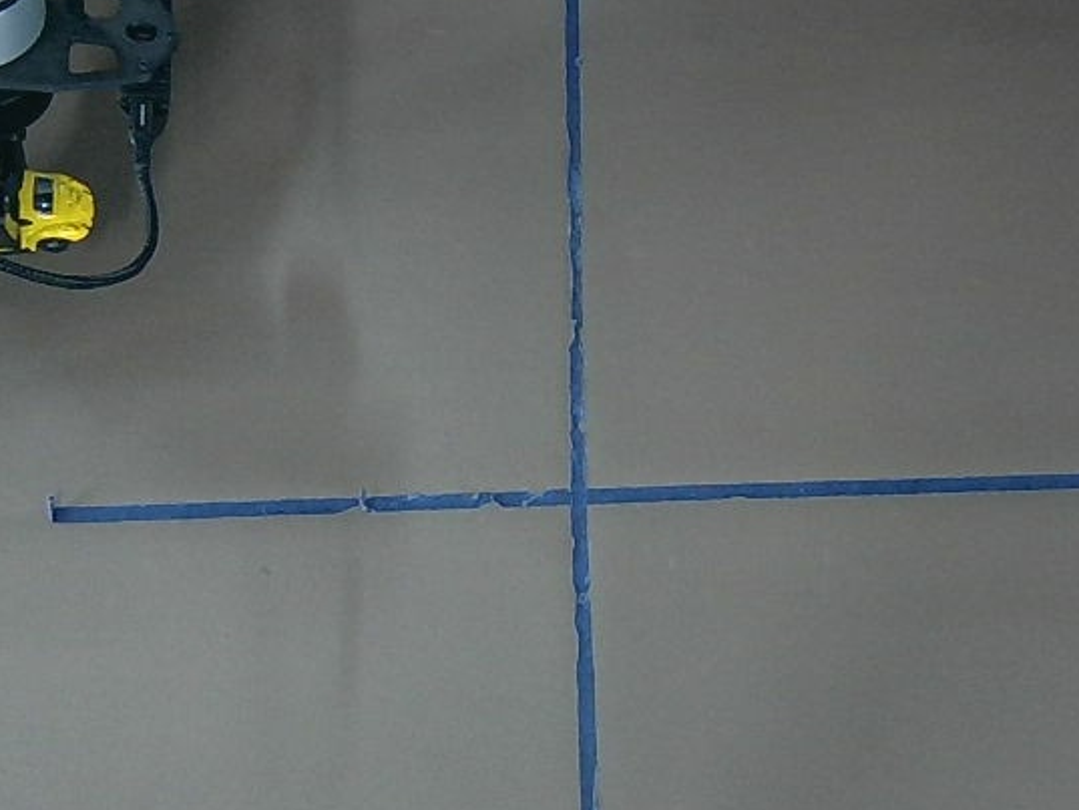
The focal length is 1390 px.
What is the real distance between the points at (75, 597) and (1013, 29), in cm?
72.0
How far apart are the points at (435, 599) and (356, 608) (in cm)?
4.5
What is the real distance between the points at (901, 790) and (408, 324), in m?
0.41
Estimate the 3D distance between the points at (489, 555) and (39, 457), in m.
0.28
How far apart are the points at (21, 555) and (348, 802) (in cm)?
24.5
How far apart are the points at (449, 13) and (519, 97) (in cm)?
8.4
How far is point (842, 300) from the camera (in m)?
0.89
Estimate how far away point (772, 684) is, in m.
0.79
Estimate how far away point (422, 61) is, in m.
0.96
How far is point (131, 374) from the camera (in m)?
0.85
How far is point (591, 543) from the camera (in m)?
0.82
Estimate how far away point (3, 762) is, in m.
0.76
